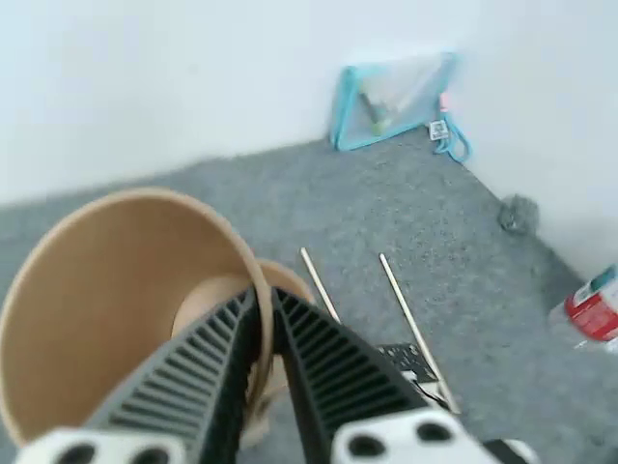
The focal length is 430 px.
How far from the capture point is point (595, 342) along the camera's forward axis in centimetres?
52.0

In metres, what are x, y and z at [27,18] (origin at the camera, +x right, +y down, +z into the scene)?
(-0.222, -0.170, 0.343)

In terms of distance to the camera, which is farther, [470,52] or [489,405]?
[470,52]

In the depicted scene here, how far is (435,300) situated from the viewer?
0.536 metres

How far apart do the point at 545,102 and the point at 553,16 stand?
0.113 metres

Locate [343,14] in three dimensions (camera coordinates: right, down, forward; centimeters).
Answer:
(4.1, -26.0, 51.7)

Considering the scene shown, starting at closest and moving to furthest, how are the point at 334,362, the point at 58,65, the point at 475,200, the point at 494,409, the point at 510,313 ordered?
1. the point at 334,362
2. the point at 58,65
3. the point at 494,409
4. the point at 510,313
5. the point at 475,200

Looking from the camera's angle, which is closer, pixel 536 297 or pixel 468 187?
pixel 536 297

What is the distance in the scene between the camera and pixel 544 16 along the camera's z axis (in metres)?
0.604

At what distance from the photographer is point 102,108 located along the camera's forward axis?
0.437 metres

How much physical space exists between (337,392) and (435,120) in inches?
29.74

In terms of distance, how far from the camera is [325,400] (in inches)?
3.52

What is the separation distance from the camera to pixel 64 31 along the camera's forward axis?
1.200 ft

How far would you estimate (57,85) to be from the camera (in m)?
0.396

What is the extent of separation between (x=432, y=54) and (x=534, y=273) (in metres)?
0.349

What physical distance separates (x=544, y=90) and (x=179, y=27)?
1.662ft

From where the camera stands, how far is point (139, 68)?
428 mm
